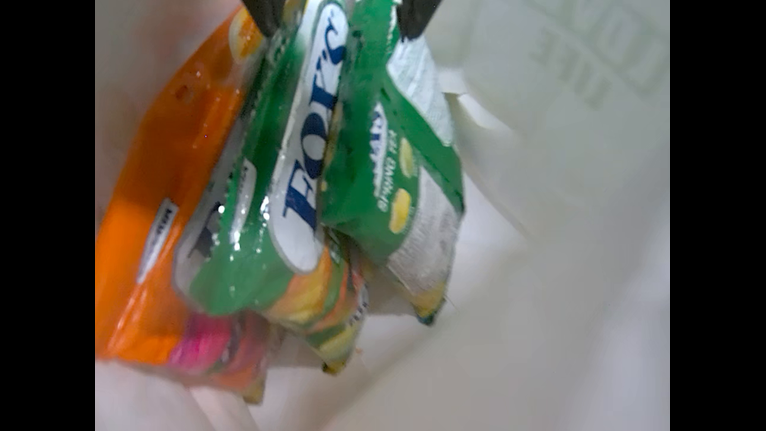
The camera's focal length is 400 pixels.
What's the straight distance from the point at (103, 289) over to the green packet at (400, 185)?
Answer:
I get 9.4 cm.
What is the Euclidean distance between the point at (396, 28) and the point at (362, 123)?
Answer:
The distance is about 2.9 cm.
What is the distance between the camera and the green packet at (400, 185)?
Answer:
Somewhere near 12.5 cm.
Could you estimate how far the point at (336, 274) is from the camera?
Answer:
Maybe 12.2 cm.
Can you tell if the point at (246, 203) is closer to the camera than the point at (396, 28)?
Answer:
yes
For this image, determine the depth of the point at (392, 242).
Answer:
Depth: 13.0 cm.
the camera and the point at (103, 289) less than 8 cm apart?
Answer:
no
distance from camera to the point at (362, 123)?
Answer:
About 11.3 cm from the camera.
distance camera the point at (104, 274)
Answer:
Approximately 10.9 cm.
